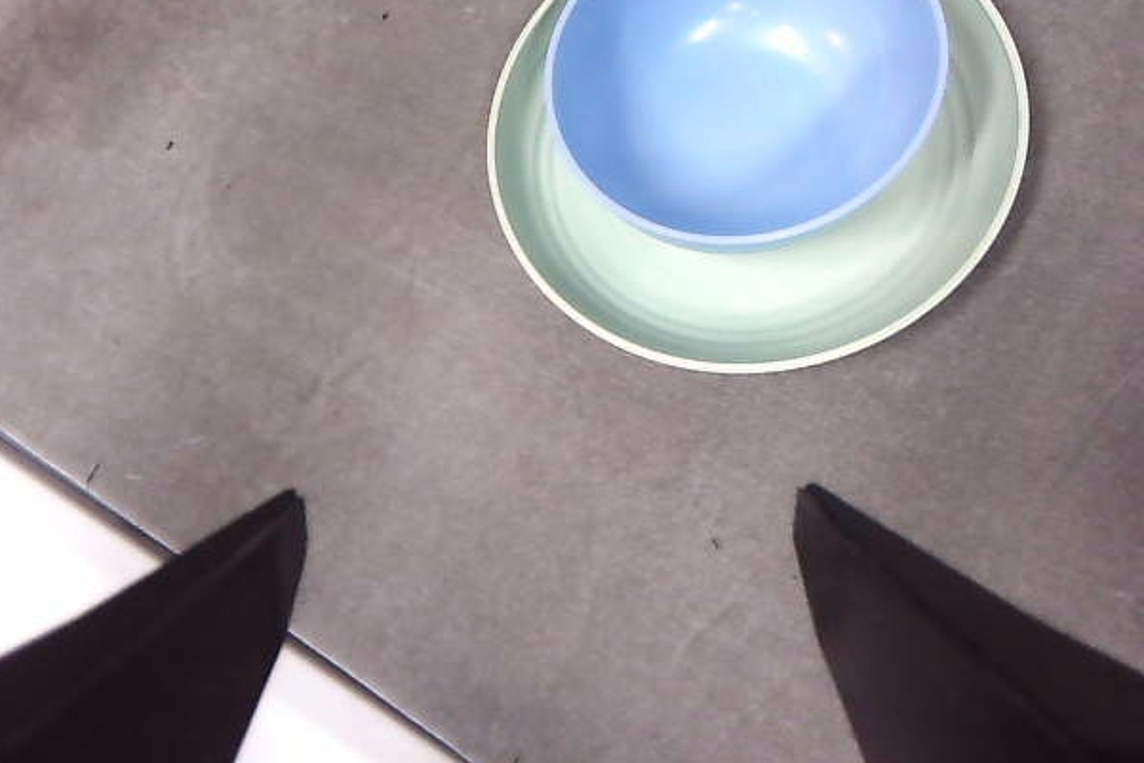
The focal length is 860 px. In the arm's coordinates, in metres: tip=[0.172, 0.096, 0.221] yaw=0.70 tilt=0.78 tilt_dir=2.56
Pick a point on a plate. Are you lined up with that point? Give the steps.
Plate: pixel (728, 303)
Spot straight below the gripper: (703, 592)
Gap right in the image ≈ 0.016 m
Gap up in the image ≈ 0.106 m
Image right, in the arm's axes = (cos(yaw), sin(yaw)) = (cos(0.70), sin(0.70)) = (0.765, 0.644)
Image up, in the arm's axes = (-sin(yaw), cos(yaw)) = (-0.644, 0.765)
Move = gap right × image right + gap up × image up = 0.016 × (0.765, 0.644) + 0.106 × (-0.644, 0.765) = (-0.056, 0.091) m
New position = tip + move = (0.172, 0.096) + (-0.056, 0.091) = (0.116, 0.187) m
Length of the move = √((-0.056)² + 0.091²) = 0.107 m
Lined up (within 0.02 m)? 0.107 ≥ 0.02, so no
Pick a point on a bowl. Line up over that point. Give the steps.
Bowl: pixel (749, 63)
Spot straight below the gripper: (703, 592)
Gap right in the image ≈ 0.032 m
Gap up in the image ≈ 0.214 m
Image right, in the arm's axes = (cos(yaw), sin(yaw)) = (cos(0.70), sin(0.70)) = (0.765, 0.644)
Image up, in the arm's axes = (-sin(yaw), cos(yaw)) = (-0.644, 0.765)
Move = gap right × image right + gap up × image up = 0.032 × (0.765, 0.644) + 0.214 × (-0.644, 0.765) = (-0.113, 0.184) m
New position = tip + move = (0.172, 0.096) + (-0.113, 0.184) = (0.059, 0.280) m
Length of the move = √((-0.113)² + 0.184²) = 0.216 m
Lined up to begin with (within 0.02 m)? 0.216 ≥ 0.02, so no
